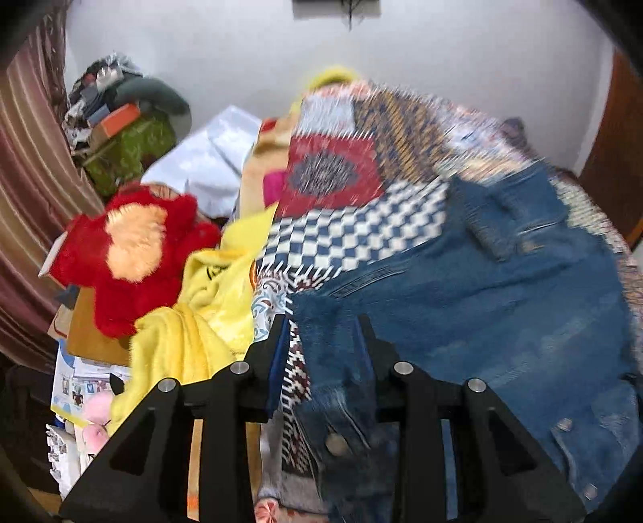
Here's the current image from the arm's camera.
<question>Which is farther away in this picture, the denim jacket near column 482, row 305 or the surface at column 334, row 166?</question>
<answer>surface at column 334, row 166</answer>
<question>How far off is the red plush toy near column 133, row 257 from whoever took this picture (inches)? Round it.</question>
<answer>12</answer>
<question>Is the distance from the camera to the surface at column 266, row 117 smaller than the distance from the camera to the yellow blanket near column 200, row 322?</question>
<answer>no</answer>
